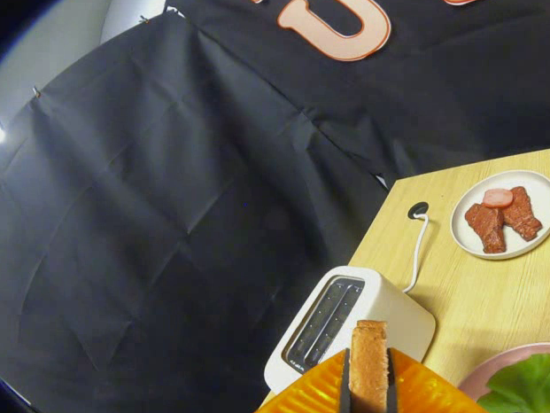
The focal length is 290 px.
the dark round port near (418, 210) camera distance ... 60 cm.
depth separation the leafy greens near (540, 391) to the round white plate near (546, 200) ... 18 cm.
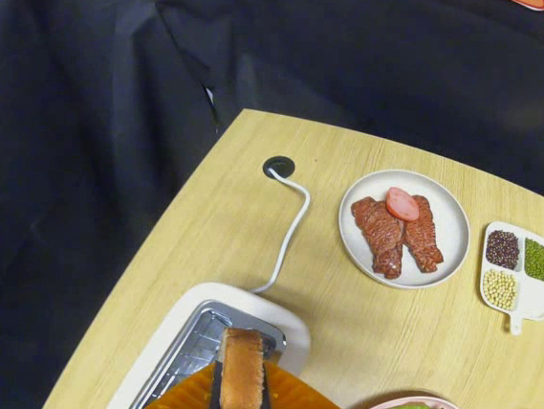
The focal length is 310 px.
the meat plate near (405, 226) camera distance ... 42 cm.
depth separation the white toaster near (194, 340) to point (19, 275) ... 32 cm.
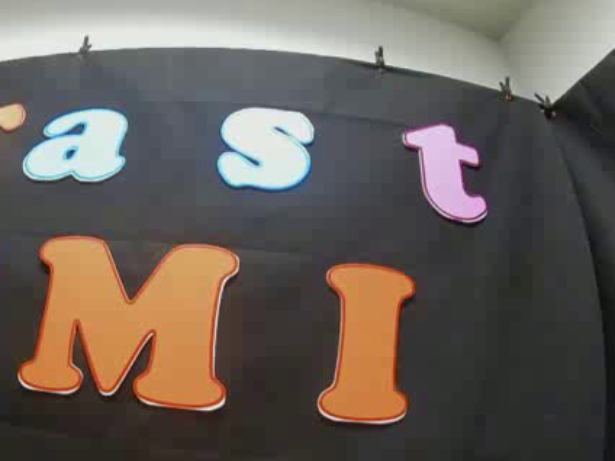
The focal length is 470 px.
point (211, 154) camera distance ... 98 cm.
